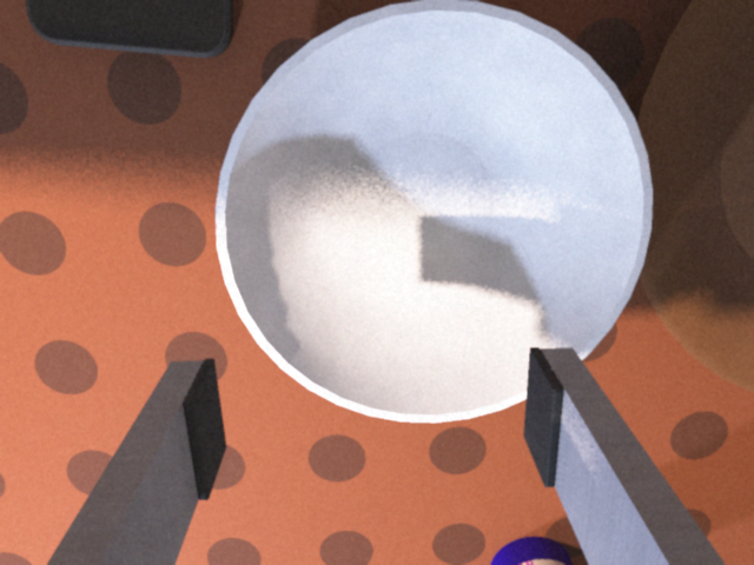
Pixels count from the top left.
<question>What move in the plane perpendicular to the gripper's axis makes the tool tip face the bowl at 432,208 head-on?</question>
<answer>2.6 centimetres to the right / 1.3 centimetres up</answer>
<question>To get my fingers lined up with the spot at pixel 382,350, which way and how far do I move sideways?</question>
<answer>0.5 centimetres to the right</answer>
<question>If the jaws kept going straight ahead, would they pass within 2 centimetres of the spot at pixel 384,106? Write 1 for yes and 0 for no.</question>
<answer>0</answer>
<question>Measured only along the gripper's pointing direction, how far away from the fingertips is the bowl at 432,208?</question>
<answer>11.9 centimetres</answer>
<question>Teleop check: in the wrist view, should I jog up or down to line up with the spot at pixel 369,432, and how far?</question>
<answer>9.6 centimetres down</answer>
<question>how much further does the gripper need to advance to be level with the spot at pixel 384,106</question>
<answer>11.6 centimetres</answer>
